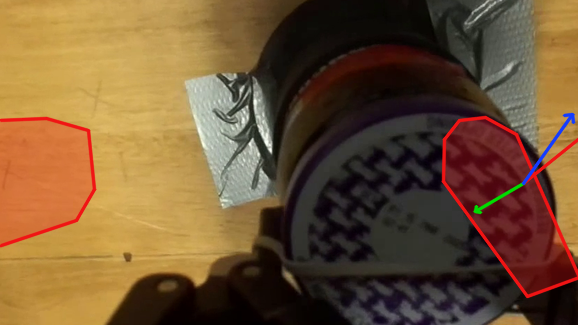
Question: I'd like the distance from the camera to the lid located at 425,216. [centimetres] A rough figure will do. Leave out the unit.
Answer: 13

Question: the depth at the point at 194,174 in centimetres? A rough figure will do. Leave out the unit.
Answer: 27

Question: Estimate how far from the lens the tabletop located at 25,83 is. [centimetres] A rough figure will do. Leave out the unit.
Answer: 26

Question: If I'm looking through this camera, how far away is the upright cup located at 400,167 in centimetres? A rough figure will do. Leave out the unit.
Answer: 12

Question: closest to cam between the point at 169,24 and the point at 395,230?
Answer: point at 395,230

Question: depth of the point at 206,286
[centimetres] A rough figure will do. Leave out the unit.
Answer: 12

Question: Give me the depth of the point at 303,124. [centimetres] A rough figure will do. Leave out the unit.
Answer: 15

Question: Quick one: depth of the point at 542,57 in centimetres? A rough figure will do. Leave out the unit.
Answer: 24

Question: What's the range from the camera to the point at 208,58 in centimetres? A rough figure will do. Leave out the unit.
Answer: 25

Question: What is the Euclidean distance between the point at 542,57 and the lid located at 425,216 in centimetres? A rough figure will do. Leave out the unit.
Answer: 16

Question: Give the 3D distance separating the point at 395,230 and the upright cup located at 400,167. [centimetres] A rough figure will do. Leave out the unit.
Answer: 2

